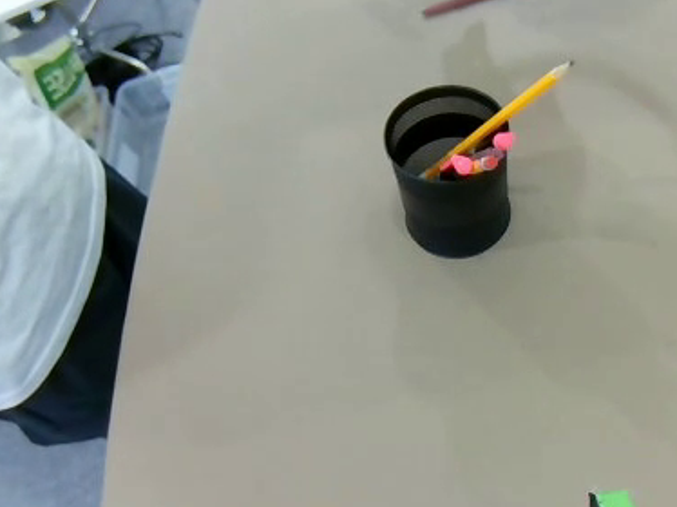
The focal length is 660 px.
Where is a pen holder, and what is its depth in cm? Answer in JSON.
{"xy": [455, 218], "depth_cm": 44.4}
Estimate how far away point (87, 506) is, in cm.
149.9
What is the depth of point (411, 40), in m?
0.584
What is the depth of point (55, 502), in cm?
151.9
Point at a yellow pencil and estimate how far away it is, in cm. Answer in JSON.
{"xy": [466, 145], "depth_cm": 38.3}
